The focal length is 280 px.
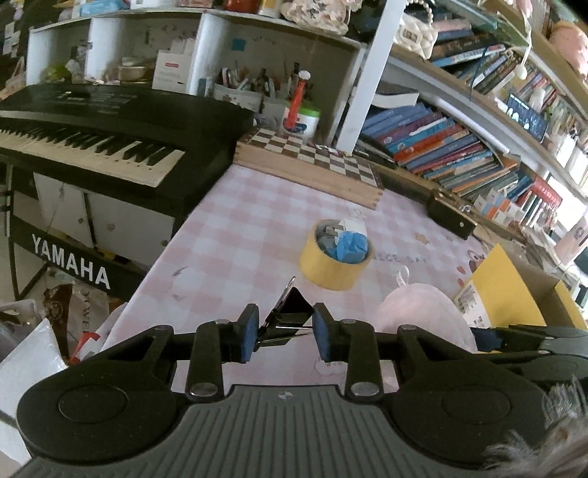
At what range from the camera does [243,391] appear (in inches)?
2.35

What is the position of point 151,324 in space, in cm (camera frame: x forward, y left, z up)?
(21.7, 11.7, -7.1)

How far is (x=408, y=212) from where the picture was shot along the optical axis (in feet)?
1.819

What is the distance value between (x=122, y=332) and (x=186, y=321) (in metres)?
0.060

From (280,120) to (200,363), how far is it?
2.443 feet

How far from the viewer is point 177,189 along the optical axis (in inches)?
14.39

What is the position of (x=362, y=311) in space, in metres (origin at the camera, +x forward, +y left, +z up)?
(0.298, -0.090, -0.076)

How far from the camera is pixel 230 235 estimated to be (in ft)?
1.107

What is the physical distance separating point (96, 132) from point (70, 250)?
0.434m

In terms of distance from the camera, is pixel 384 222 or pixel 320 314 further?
pixel 384 222

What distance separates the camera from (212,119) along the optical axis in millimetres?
509

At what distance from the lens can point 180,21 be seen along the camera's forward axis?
645 millimetres

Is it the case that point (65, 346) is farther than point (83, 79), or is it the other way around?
point (65, 346)

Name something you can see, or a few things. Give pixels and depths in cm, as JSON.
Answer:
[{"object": "pink checked tablecloth", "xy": [239, 235], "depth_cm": 34.2}, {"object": "yellow tape roll", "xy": [333, 265], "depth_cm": 29.2}, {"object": "black binder clip", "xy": [289, 316], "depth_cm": 13.4}, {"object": "black Yamaha keyboard", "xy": [92, 125], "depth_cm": 42.8}]

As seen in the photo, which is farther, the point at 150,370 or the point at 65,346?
the point at 65,346

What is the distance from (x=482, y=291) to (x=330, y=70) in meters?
0.720

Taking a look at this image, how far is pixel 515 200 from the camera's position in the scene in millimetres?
648

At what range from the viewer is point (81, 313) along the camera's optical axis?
74.0 cm
